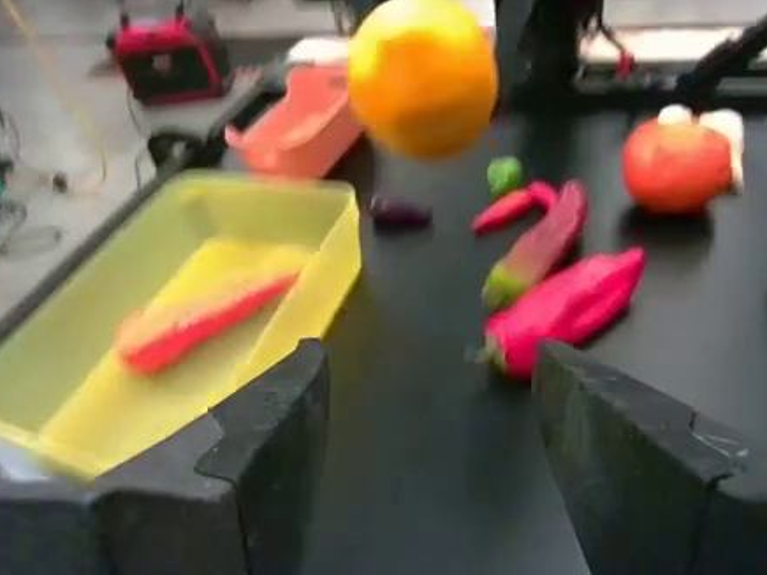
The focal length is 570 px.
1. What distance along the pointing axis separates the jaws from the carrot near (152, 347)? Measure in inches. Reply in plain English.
For the fingertips to be even with the carrot near (152, 347), the arm must advance 10.7 in.
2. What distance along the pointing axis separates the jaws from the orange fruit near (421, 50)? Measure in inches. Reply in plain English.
For the fingertips to be even with the orange fruit near (421, 50), the arm must advance 4.2 in.
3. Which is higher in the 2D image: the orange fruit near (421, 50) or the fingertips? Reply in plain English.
In the 2D image, the orange fruit near (421, 50) appears higher than the fingertips.
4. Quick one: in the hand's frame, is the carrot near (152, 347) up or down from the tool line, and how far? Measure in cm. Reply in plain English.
The up/down offset of the carrot near (152, 347) from the tool axis, in the tool frame, is 14.3 cm down.
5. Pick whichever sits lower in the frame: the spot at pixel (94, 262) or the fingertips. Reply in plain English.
The fingertips are lower in the frame.
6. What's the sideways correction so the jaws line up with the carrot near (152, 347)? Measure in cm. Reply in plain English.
Laterally, the carrot near (152, 347) lies away from the gripper tips by 17.8 cm left.
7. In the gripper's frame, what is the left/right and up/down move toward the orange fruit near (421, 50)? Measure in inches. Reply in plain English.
To center the orange fruit near (421, 50) on the tool axis, the gripper moves 0.1 in right and 2.3 in up.
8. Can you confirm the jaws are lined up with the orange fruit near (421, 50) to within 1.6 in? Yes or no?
No
